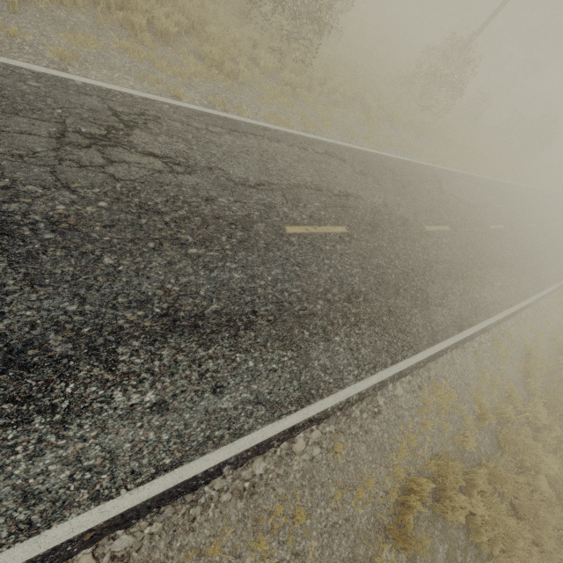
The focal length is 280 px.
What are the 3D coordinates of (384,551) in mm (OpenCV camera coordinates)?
(1685, 4396, 4590)

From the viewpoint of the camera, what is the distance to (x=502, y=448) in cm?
711

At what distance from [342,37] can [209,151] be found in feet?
47.1

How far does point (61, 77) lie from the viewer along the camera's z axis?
534 centimetres

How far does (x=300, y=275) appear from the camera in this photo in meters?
5.97

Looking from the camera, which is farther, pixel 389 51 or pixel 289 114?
pixel 389 51

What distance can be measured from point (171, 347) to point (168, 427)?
3.50ft

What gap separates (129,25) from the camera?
7.06 m

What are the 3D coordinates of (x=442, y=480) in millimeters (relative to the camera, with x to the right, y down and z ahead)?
(3308, 4106, 5801)

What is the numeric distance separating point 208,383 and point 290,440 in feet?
5.55

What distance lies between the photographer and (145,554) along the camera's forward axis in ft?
10.7

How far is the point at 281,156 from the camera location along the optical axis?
7.62m

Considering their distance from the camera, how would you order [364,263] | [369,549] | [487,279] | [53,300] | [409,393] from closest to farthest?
[53,300] < [369,549] < [409,393] < [364,263] < [487,279]

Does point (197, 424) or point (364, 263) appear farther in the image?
point (364, 263)

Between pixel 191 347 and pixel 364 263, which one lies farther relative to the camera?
pixel 364 263

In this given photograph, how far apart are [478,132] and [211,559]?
88.6 feet

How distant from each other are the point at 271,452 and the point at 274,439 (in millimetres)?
195

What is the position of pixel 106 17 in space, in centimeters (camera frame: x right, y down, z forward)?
(-427, -646, 688)

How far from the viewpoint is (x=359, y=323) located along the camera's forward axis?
629cm

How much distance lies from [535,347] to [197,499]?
1274cm

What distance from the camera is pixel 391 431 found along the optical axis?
571cm

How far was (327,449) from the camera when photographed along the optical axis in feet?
16.0

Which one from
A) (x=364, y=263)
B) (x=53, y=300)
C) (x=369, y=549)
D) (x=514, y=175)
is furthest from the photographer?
(x=514, y=175)
